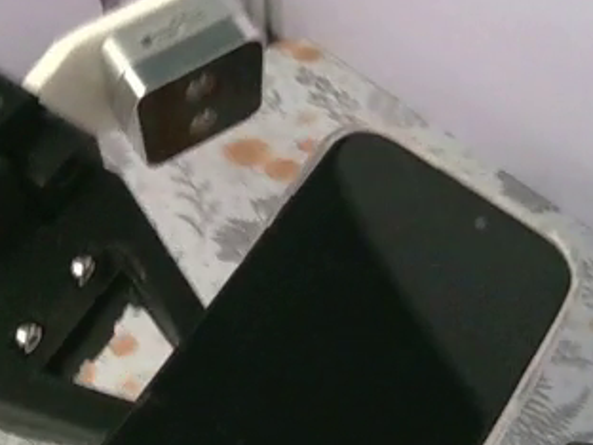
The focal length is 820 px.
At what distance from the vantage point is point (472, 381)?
0.20 m

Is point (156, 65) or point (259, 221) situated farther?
point (259, 221)

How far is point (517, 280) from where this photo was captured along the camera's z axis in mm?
217

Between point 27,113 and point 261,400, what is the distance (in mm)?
87

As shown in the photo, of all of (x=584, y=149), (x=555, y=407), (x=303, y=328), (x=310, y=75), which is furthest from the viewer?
(x=310, y=75)

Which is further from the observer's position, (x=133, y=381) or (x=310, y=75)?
(x=310, y=75)

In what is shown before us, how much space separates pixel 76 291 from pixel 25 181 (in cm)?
2.9

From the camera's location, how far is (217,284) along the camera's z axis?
0.59 meters

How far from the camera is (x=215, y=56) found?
0.22m

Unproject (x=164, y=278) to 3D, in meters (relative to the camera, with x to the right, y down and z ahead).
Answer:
(-0.033, 0.014, 0.201)

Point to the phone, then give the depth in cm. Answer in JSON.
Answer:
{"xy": [318, 396], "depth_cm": 19.3}

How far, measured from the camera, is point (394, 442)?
0.19m

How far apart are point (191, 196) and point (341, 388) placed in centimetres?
47.9

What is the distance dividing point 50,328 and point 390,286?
0.08 m

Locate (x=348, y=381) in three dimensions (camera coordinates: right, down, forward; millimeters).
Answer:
(11, 37, 196)

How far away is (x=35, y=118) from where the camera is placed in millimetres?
189

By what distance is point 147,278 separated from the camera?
0.20 metres

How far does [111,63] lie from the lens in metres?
0.21
